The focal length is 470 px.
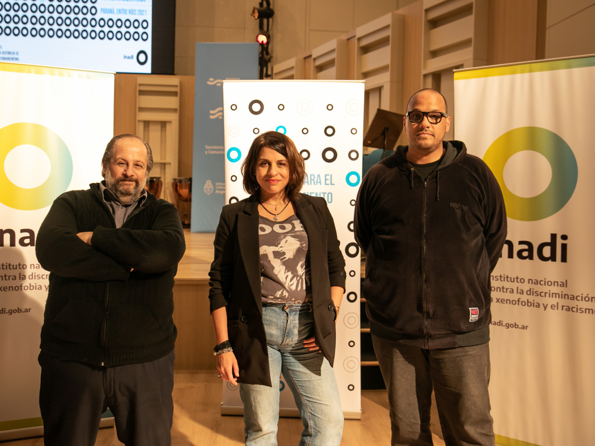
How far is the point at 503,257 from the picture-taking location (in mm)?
2306

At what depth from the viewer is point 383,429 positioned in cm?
266

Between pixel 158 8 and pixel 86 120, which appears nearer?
pixel 86 120

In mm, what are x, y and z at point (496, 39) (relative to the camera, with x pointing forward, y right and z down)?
(3647, 1530, -1414)

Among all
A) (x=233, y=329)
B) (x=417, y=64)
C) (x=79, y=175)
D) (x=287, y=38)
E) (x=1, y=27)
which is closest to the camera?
(x=233, y=329)

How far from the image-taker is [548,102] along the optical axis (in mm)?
2181

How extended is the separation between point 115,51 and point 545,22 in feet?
16.6

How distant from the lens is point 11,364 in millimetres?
2333

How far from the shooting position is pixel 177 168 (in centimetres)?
666

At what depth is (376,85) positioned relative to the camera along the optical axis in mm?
4955

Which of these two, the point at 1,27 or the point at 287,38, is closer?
the point at 1,27

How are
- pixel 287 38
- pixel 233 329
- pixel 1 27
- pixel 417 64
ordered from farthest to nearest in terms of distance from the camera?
pixel 287 38
pixel 1 27
pixel 417 64
pixel 233 329

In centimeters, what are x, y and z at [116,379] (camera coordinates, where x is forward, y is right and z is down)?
(150, -58, 50)

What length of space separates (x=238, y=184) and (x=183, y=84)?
4473 mm

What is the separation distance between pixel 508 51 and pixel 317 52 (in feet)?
9.50

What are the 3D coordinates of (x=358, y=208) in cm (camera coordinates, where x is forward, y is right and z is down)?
(189, 24, -6)

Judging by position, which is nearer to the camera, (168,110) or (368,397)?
(368,397)

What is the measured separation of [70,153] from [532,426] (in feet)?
8.60

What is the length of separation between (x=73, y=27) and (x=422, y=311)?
6.10 meters

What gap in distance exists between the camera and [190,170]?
269 inches

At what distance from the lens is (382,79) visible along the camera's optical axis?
15.8ft

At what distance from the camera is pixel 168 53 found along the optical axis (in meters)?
6.25

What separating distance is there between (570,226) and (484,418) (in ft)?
3.32
